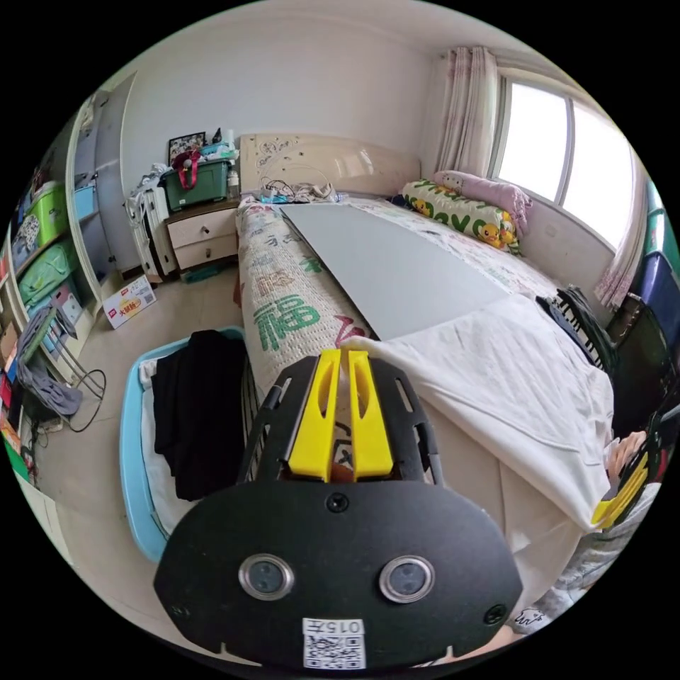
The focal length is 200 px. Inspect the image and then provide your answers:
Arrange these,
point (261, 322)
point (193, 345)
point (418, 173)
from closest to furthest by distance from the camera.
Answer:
point (261, 322) → point (193, 345) → point (418, 173)

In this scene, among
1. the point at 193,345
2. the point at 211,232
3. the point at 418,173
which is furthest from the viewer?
the point at 418,173

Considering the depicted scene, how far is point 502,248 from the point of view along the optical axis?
1244mm

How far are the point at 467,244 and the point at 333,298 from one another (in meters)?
1.032

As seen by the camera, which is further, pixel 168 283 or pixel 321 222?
pixel 168 283

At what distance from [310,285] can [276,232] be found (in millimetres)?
477

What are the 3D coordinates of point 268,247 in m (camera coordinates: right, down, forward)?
(-0.243, -0.327, 0.588)

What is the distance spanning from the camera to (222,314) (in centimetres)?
120.1

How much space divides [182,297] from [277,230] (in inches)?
47.22

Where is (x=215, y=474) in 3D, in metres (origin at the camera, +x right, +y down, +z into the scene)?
(-0.275, 0.280, 0.328)

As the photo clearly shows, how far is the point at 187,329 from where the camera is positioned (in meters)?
1.079

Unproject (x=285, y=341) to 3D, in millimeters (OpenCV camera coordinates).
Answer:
(-86, -7, 293)

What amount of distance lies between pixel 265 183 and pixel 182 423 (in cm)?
190.8

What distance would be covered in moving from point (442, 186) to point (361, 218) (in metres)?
1.387

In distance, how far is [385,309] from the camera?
1.120ft

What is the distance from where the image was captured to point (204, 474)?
0.315 metres

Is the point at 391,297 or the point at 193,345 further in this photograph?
the point at 193,345

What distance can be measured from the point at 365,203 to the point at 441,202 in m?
0.698

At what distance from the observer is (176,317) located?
1.137 meters

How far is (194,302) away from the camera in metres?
1.263

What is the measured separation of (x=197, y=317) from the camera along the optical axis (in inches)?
45.73

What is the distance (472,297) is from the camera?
426 mm
